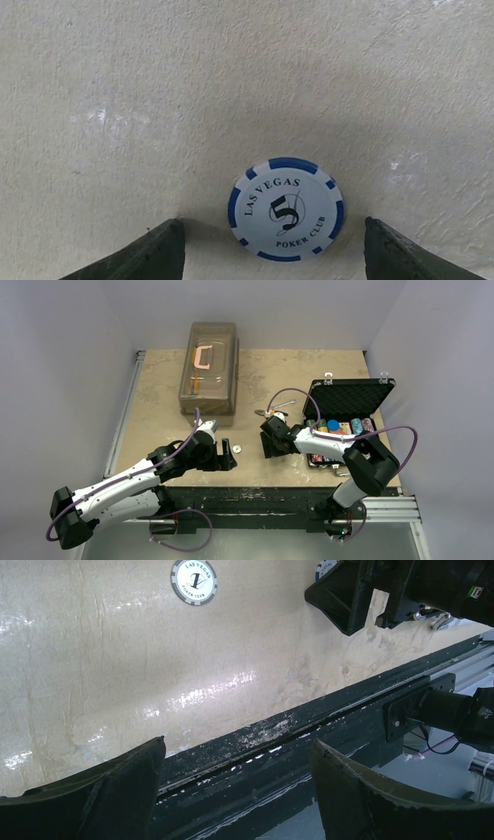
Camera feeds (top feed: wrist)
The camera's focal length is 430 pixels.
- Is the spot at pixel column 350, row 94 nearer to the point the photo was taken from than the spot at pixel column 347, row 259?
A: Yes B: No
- A
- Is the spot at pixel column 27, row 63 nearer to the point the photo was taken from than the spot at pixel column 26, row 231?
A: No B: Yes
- B
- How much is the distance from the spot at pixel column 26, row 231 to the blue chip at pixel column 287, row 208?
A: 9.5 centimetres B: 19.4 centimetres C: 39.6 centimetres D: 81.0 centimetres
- A
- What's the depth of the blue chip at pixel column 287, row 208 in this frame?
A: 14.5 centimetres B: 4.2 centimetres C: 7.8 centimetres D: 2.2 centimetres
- A
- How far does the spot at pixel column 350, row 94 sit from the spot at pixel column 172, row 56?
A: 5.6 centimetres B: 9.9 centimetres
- A
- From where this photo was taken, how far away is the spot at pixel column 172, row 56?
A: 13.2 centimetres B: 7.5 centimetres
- A
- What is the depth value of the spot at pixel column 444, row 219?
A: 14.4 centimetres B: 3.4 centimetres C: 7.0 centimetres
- A
